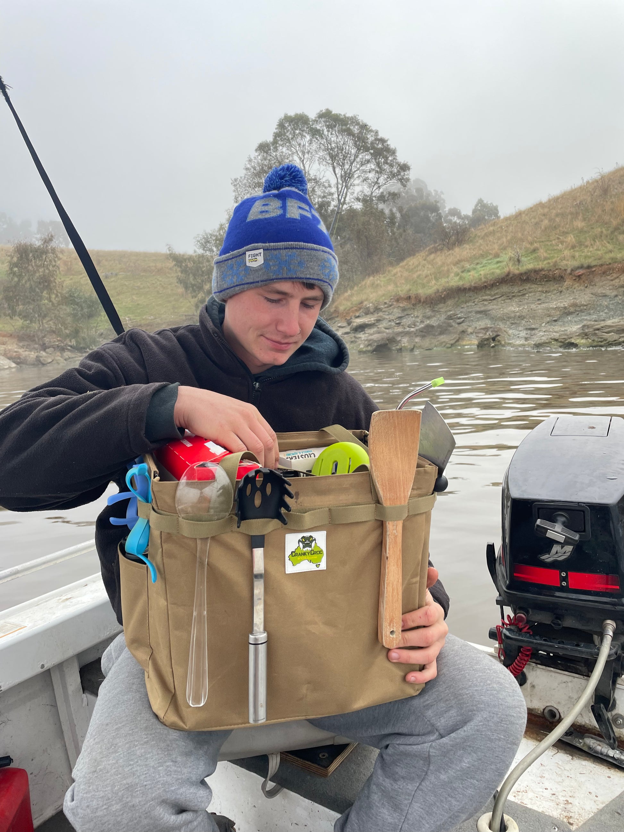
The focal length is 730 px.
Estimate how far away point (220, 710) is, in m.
0.955
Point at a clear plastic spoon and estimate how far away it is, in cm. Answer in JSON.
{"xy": [200, 507], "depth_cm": 88.1}
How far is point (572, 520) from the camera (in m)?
1.321
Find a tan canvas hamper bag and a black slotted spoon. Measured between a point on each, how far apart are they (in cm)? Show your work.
Tan canvas hamper bag: at (294, 603), depth ≈ 94.3 cm
Black slotted spoon: at (259, 506), depth ≈ 88.8 cm
Offset across the image ≈ 13.9 cm
Depth offset = 94.3 - 88.8 = 5.5 cm
Total distance = √(offset across the image² + depth offset²) = √(13.9² + 5.5²) = 14.9 cm
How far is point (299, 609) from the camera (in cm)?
94.6
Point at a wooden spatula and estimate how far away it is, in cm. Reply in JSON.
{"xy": [392, 491], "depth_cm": 96.2}
